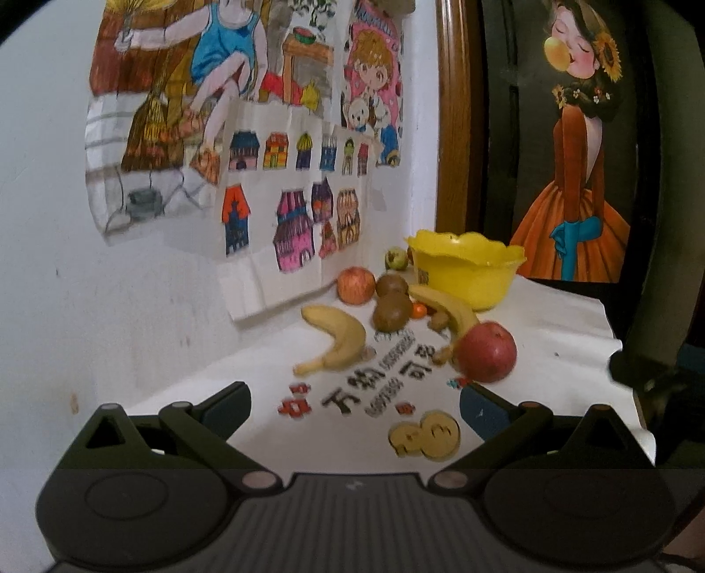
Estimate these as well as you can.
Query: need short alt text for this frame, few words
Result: Gripper facing fruit on a white tabletop
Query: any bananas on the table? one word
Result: Yes
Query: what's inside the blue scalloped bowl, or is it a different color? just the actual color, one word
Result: Yellow
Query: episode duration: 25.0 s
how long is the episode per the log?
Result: The episode lasts 25.0 s.
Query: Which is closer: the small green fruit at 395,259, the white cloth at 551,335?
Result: Checking the small green fruit at 395,259 against the white cloth at 551,335, the one with less depth is the white cloth.
